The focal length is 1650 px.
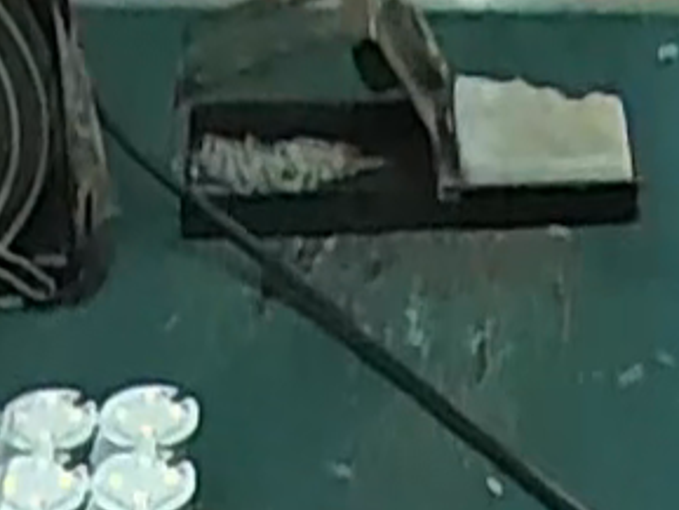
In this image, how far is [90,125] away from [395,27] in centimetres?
10.6

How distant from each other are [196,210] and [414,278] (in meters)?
0.08

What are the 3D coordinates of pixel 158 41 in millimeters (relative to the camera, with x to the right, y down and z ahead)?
(-82, -96, 745)

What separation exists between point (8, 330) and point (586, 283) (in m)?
0.19

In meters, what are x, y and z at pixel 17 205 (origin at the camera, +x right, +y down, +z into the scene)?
(-0.102, -0.016, 0.516)

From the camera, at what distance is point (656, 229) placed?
0.57 meters

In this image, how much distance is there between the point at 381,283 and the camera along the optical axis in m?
0.55

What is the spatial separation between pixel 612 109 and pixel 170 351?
18.2 cm

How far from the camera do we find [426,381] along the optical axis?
50.4cm

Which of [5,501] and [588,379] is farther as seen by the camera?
[588,379]

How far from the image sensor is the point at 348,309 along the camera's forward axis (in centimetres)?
53.3

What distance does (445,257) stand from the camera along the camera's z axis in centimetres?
56.8

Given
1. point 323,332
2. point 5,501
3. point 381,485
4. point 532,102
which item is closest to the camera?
point 5,501

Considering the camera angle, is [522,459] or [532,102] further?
[532,102]

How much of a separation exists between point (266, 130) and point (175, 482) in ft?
0.87

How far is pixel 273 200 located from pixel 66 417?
0.632 feet

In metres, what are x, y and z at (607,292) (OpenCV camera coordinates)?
(0.087, 0.012, 0.544)

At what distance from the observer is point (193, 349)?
53.4cm

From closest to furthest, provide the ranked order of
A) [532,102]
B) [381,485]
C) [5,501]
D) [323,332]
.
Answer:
[5,501], [381,485], [323,332], [532,102]

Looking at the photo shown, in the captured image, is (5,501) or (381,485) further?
(381,485)

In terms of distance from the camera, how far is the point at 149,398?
0.41 metres

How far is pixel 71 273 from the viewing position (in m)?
0.54

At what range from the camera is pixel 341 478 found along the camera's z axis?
471mm
